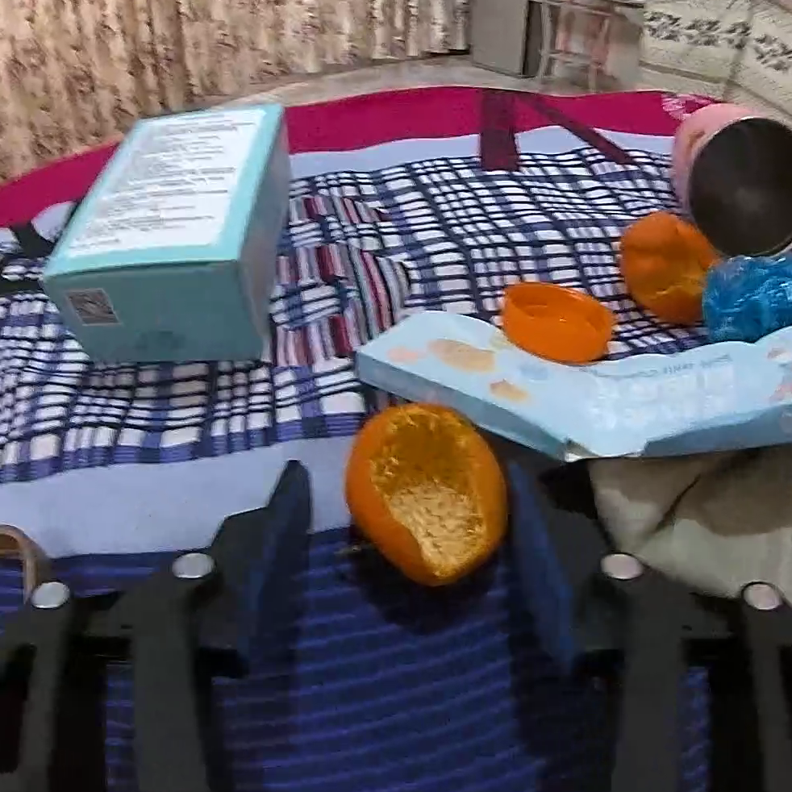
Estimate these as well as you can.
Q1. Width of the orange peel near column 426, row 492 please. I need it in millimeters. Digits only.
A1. 42

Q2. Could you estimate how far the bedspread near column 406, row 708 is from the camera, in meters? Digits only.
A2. 0.089

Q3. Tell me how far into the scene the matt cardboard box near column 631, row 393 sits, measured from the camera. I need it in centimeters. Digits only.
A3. 12.9

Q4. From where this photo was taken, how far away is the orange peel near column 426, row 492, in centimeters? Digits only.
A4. 10.8

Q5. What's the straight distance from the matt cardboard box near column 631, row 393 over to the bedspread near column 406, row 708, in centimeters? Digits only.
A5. 10.0

